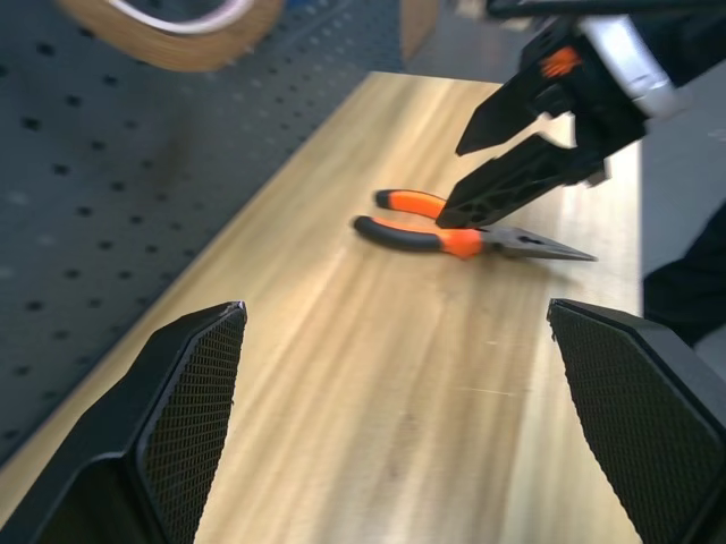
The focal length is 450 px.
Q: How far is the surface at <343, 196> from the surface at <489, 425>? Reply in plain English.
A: Close to 201 mm.
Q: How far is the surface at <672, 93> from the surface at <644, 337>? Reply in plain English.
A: Close to 149 mm.
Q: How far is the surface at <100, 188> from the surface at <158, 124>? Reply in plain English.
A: Close to 52 mm.
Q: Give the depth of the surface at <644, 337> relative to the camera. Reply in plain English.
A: Its depth is about 74 mm.
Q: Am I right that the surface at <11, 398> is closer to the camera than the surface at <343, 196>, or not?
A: yes
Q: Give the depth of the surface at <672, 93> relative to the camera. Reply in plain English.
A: 173 mm, roughly.
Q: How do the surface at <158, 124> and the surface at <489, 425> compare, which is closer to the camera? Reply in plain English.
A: That would be the surface at <489, 425>.
